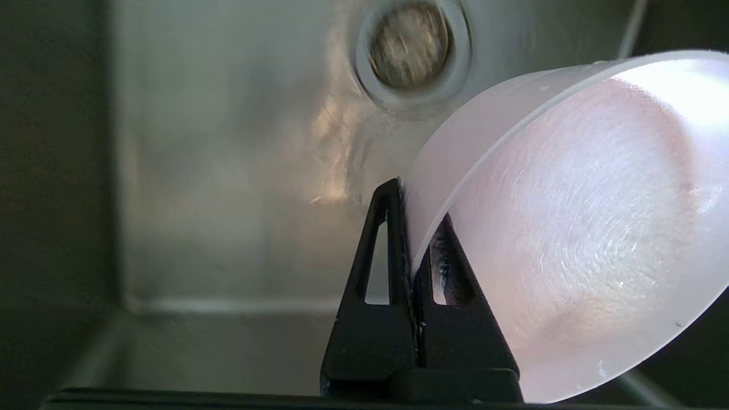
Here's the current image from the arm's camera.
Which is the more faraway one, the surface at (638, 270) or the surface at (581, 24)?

the surface at (581, 24)

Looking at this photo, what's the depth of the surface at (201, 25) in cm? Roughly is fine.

around 29 centimeters

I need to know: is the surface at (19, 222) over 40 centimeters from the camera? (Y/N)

N

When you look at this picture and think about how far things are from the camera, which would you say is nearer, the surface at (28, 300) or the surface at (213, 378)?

the surface at (28, 300)

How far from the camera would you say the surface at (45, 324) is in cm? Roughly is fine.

around 21 centimeters

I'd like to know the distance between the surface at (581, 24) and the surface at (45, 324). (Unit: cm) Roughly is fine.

around 50 centimeters

